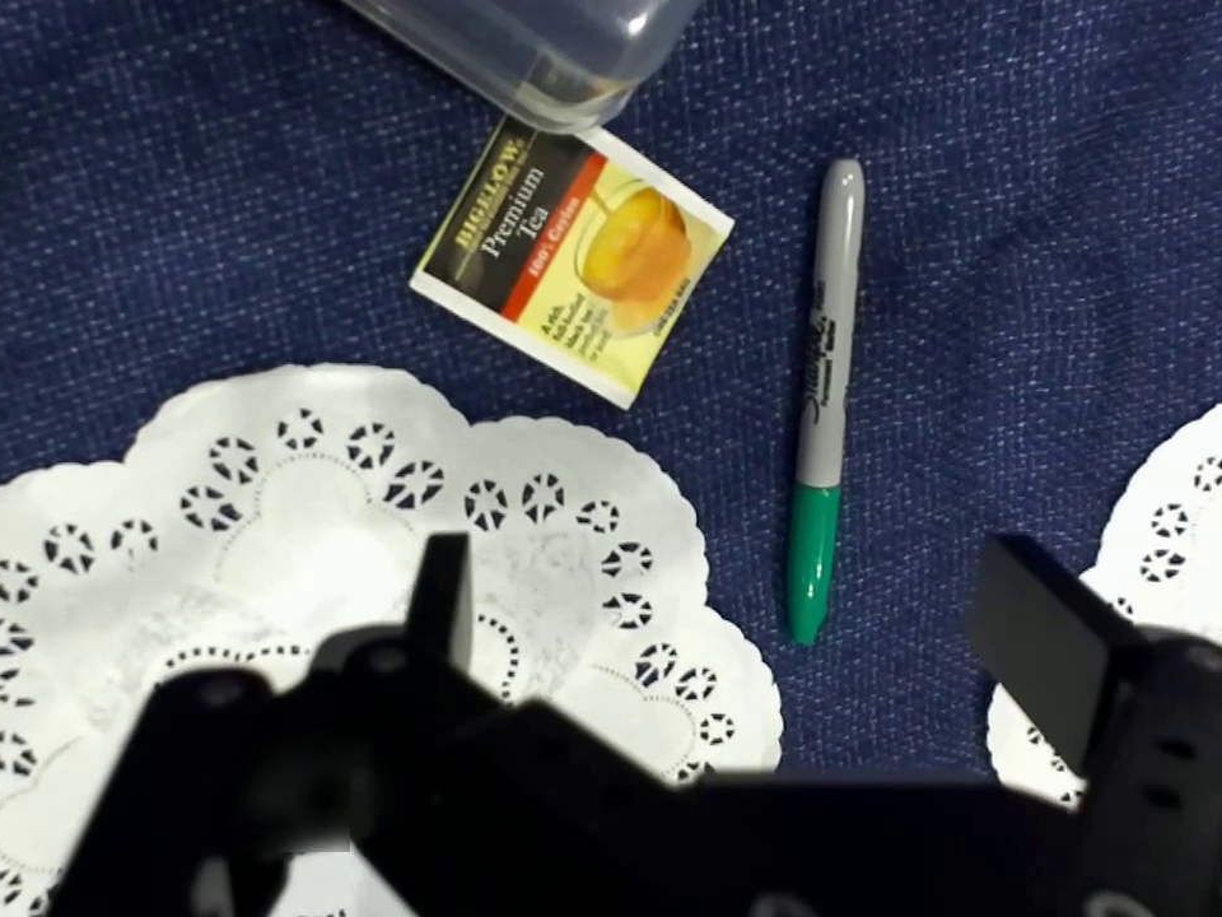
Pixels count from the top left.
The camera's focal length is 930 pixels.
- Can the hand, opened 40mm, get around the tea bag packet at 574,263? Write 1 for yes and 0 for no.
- 0
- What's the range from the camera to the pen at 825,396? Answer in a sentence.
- Seen from the camera, the pen at 825,396 lies at a depth of 242mm.
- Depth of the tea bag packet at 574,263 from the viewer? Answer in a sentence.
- The tea bag packet at 574,263 appears at a camera distance of 229mm.
